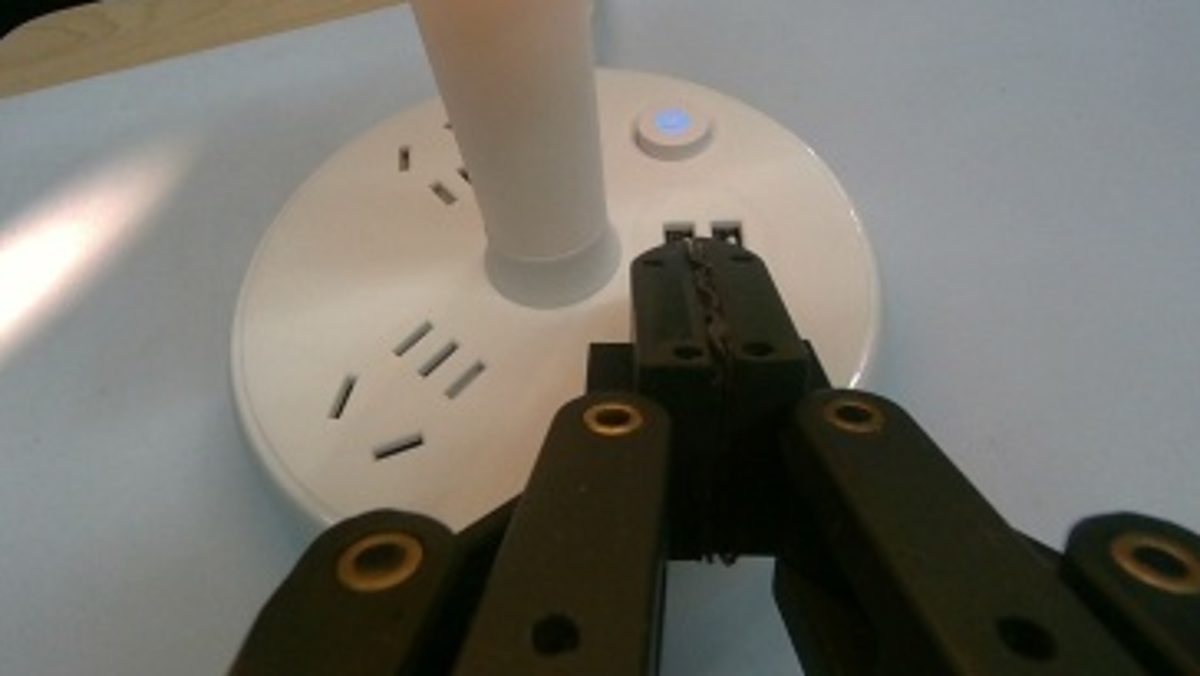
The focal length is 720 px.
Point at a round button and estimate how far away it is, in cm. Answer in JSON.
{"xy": [667, 126], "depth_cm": 14.6}
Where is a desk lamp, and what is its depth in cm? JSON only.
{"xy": [436, 288], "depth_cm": 12.7}
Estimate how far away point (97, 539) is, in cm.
13.4
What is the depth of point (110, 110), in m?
0.215
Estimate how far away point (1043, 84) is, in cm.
19.9
